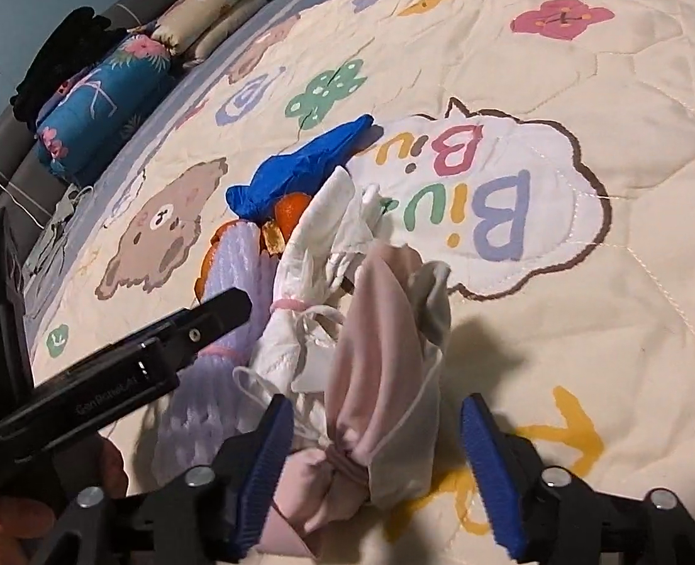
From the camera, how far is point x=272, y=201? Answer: Around 237 mm.
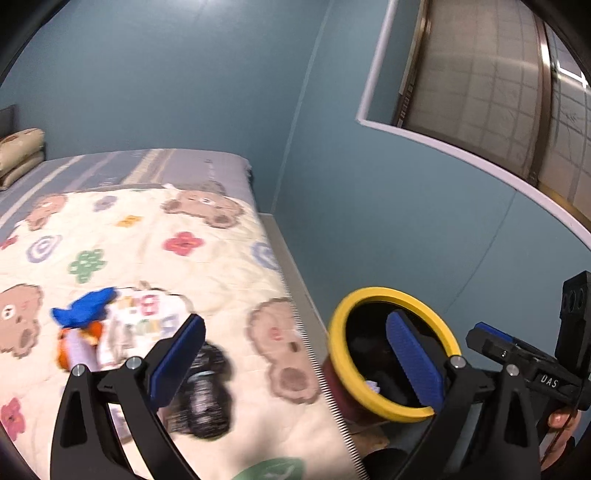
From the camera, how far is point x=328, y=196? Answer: Around 1014 mm.
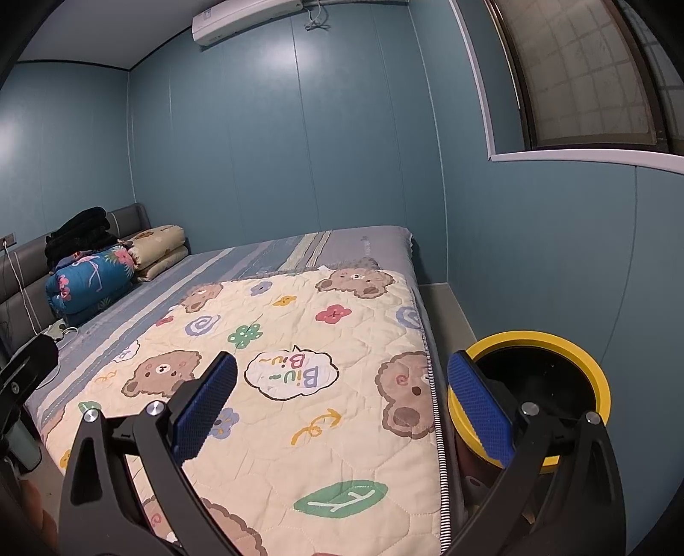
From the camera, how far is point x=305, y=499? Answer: Around 226 mm.
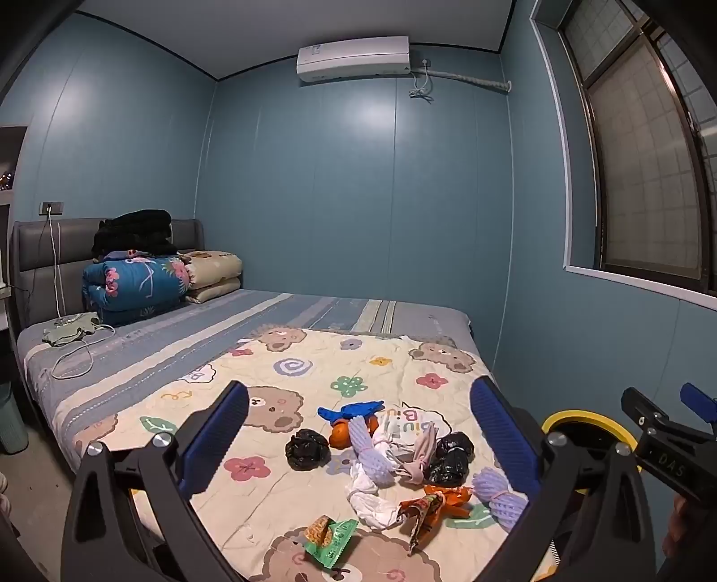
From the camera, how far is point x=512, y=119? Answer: Around 1413 mm.
